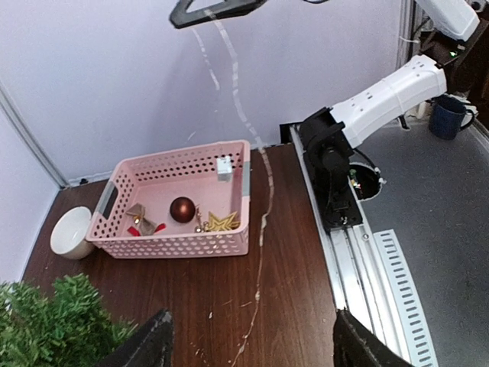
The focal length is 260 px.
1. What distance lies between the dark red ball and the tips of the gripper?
14.9 inches
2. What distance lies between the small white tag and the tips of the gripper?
17.5 inches
